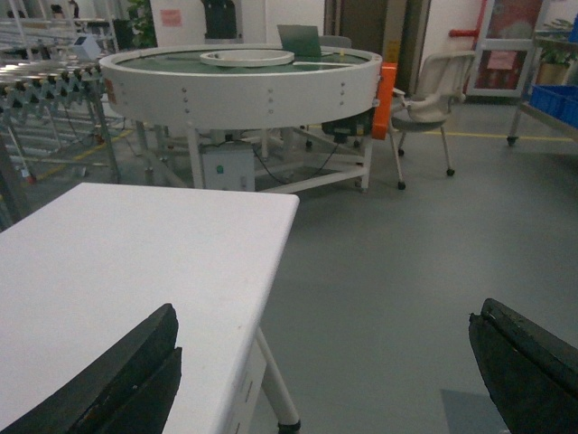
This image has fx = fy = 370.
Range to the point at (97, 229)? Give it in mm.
approximately 648 mm
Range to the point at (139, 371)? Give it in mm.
approximately 79 mm
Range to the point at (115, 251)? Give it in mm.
approximately 584 mm
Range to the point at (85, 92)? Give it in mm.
approximately 2190 mm
